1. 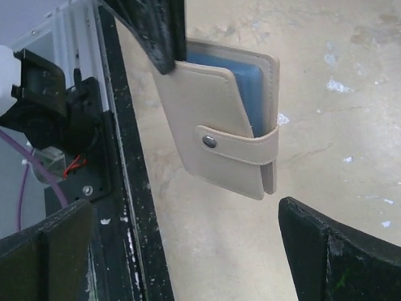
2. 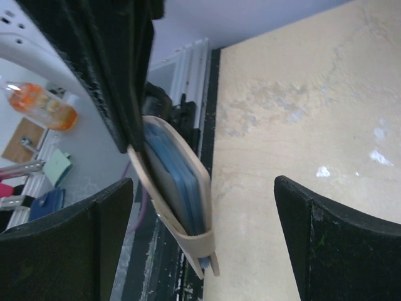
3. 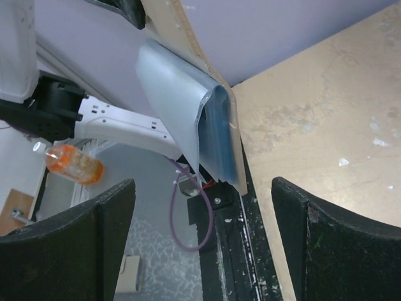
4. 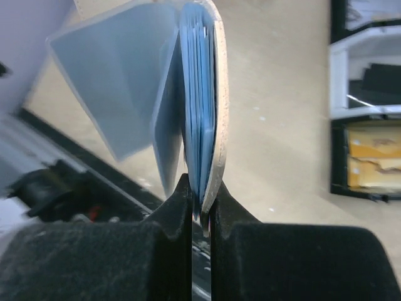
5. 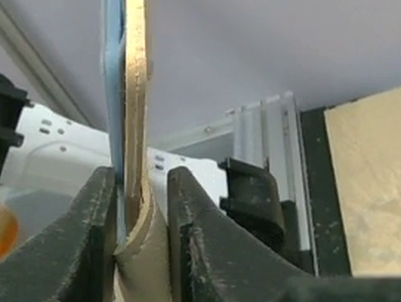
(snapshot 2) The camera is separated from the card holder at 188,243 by 14.3 centimeters.
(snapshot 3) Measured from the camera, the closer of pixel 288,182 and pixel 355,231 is pixel 355,231.
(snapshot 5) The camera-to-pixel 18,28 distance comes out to 75.9 centimeters.
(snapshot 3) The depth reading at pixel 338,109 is 52.2 centimeters.
